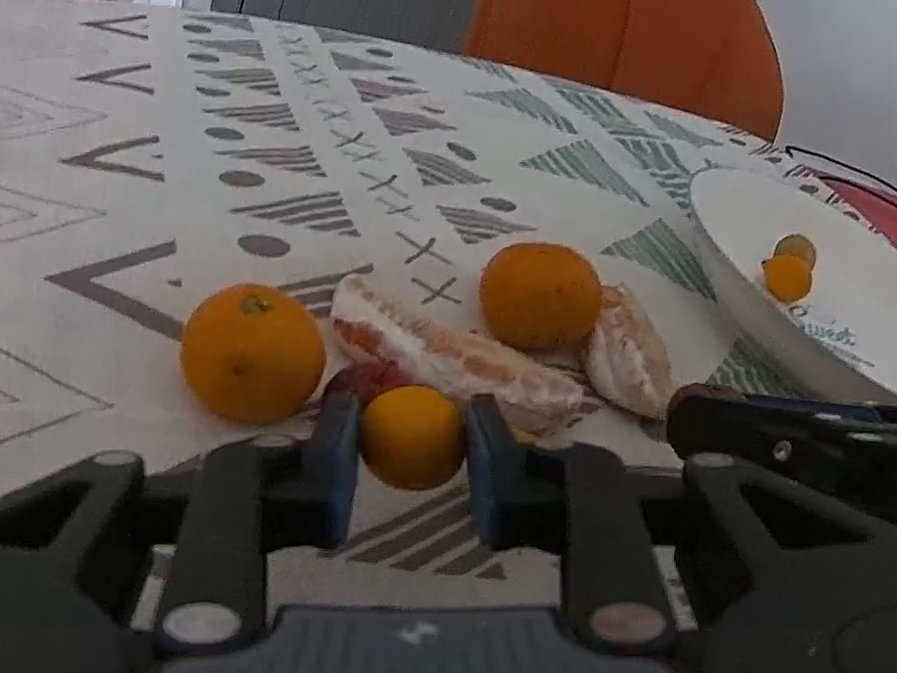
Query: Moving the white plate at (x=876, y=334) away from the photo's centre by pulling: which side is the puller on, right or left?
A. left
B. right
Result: B
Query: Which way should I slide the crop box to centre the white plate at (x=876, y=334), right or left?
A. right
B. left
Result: A
